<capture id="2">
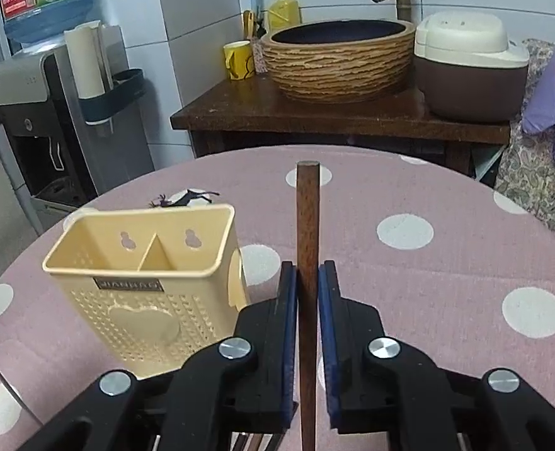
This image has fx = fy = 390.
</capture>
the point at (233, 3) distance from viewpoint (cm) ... 108.9
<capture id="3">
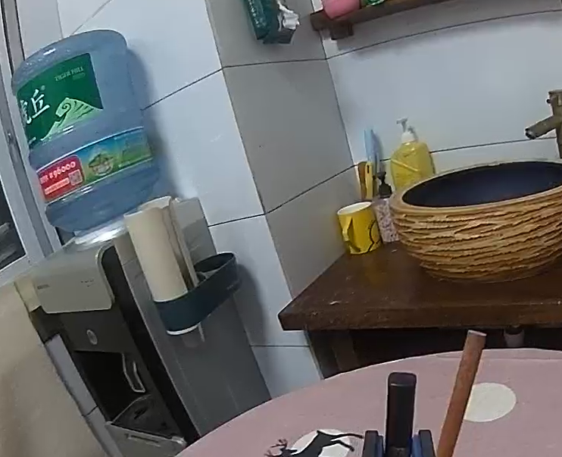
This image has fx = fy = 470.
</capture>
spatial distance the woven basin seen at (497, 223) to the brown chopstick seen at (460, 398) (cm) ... 55.1
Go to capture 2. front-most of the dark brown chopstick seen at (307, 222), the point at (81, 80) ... dark brown chopstick seen at (307, 222)
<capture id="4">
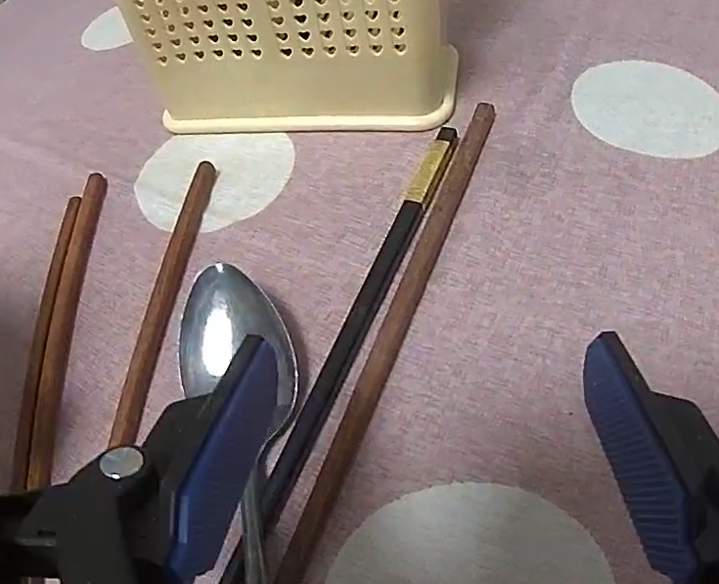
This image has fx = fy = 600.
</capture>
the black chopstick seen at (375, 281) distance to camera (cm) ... 18.9
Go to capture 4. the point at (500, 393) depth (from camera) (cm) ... 16.4
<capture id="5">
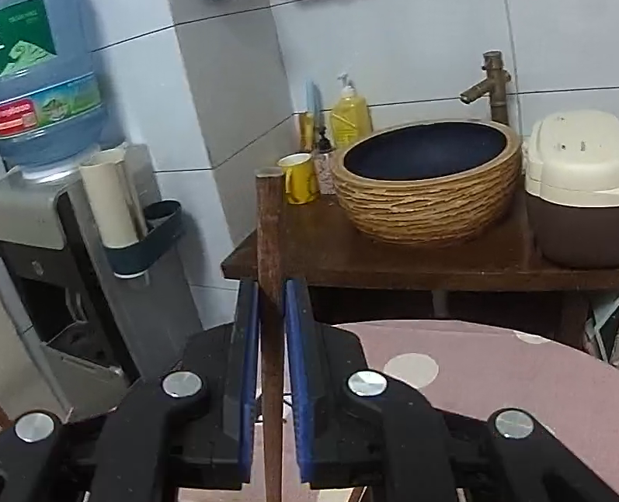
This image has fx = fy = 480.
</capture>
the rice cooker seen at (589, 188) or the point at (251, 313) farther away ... rice cooker seen at (589, 188)
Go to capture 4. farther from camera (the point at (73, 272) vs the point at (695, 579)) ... point at (73, 272)
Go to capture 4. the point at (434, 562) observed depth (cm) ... 14.1
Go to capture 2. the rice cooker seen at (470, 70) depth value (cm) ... 57.6
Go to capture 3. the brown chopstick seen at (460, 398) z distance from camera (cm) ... 15.7
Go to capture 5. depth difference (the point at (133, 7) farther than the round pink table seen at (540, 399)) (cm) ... 31.1
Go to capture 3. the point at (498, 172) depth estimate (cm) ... 93.2
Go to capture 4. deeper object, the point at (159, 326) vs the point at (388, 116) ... point at (388, 116)
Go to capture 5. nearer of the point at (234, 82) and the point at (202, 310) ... point at (234, 82)
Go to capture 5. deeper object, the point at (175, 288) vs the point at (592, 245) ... point at (175, 288)
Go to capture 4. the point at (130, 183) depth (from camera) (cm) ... 24.4
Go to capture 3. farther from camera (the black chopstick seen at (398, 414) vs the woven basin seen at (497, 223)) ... woven basin
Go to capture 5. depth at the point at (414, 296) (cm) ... 93.5
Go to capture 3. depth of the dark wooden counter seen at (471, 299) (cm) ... 67.8
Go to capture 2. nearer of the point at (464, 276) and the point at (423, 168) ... point at (464, 276)
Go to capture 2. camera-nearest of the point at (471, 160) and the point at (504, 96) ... point at (504, 96)
